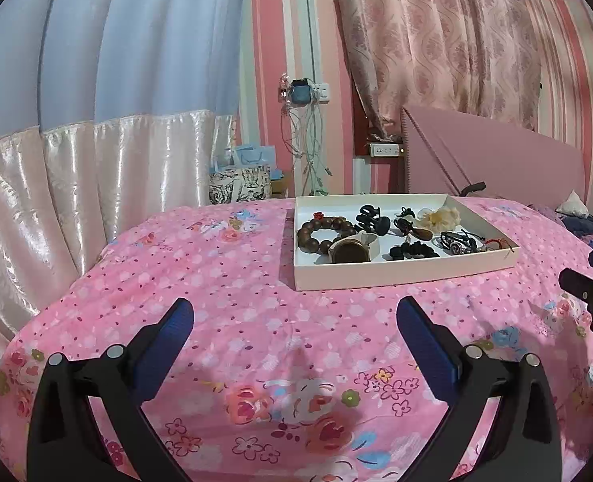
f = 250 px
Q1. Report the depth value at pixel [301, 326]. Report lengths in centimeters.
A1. Roughly 22.4 cm

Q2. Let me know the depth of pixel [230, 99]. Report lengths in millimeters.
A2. Roughly 989 mm

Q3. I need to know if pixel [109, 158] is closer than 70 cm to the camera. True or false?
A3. True

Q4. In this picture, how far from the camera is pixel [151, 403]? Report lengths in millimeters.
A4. Roughly 138 mm

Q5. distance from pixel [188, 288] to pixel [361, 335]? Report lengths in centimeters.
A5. Roughly 19.8 cm

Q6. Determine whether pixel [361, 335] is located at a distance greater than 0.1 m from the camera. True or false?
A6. True

